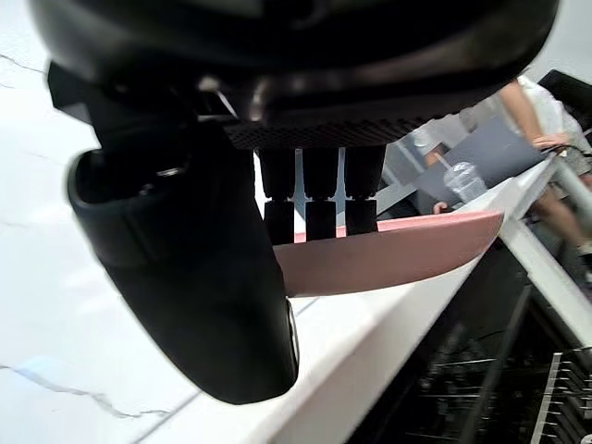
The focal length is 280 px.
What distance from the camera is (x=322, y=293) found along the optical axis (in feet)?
0.320

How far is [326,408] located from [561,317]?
0.468 metres

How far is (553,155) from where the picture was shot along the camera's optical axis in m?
0.848

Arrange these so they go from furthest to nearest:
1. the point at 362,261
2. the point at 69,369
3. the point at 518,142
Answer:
the point at 518,142 → the point at 69,369 → the point at 362,261

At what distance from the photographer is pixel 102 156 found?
4.9 centimetres

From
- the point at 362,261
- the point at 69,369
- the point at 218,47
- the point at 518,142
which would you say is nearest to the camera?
the point at 218,47

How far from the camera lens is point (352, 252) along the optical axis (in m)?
0.095

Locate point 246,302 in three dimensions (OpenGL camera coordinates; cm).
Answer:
(-1.1, -1.6, -6.0)

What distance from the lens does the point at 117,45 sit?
0.127 ft

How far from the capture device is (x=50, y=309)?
0.593 metres

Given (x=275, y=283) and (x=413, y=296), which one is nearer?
(x=275, y=283)

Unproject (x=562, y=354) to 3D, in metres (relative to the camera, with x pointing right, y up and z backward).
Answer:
(0.391, -0.189, -0.405)

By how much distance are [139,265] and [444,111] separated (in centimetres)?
6.6

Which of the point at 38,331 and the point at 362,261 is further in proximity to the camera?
the point at 38,331

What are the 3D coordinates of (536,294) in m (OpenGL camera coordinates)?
(0.372, -0.106, -0.434)

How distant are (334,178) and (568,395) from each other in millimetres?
491

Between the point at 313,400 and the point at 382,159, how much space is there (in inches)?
6.46

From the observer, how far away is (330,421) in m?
0.187

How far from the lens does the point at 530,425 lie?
0.329 m

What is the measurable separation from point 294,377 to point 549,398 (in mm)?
459

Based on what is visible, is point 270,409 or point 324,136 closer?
point 324,136

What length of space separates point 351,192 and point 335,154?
21mm

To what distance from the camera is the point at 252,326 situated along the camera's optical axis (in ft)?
0.208
